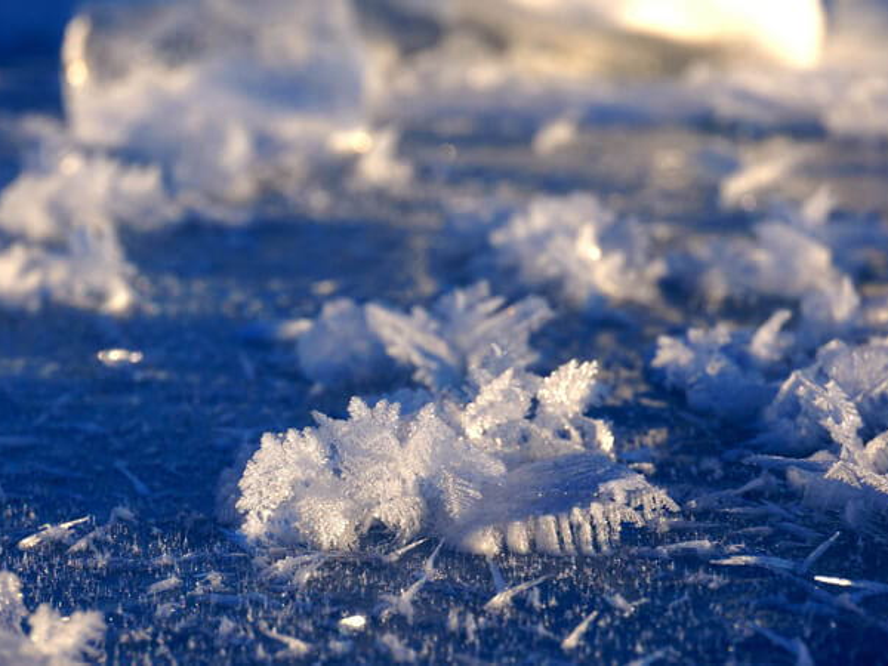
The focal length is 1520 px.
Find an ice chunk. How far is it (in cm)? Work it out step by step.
Position in the image: (450, 471)
Edges: (240, 486), (657, 489)
Apparent size = √((657 - 240)² + (489 - 486)²) = 417 px
Actual size ≈ 6.0 cm
Depth = focal length · actual size / apparent size = 1520 · 6.0 / 417 = 21.9 cm
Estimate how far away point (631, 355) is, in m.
0.27
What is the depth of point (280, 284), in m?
0.31
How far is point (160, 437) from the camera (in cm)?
24.9
